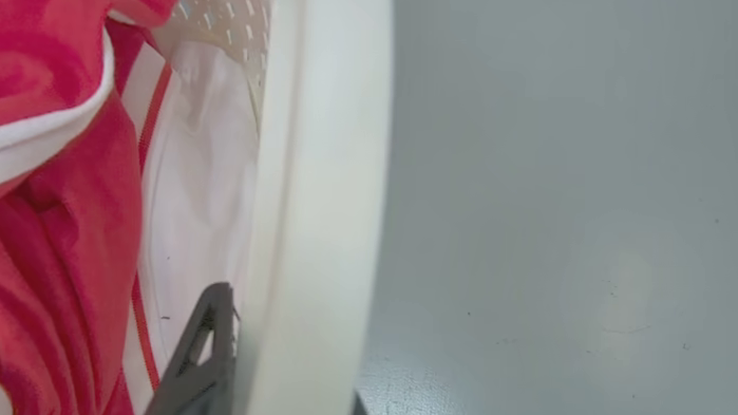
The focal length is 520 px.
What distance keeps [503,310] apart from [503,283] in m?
0.016

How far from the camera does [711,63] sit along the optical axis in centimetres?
41.3

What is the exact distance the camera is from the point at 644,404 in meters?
0.355

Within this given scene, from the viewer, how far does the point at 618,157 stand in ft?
1.280

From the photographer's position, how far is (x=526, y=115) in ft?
1.259

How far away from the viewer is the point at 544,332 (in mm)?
342

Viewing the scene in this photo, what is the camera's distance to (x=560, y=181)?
369 mm

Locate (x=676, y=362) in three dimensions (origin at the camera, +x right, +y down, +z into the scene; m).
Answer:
(0.185, 0.095, 0.365)

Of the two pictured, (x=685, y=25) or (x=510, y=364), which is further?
(x=685, y=25)

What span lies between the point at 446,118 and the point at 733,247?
0.691 ft

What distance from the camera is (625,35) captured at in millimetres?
405

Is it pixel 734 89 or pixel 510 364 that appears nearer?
pixel 510 364

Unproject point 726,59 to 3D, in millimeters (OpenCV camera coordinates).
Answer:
(243, -103, 415)

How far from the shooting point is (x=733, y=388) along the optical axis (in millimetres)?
368

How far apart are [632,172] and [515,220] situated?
0.096m

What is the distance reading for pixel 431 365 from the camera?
12.65 inches

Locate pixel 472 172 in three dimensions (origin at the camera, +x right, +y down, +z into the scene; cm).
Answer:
(6.3, -2.2, 35.2)

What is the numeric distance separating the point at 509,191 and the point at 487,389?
12.1cm

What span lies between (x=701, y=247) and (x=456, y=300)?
18.1 cm

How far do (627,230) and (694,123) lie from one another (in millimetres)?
100
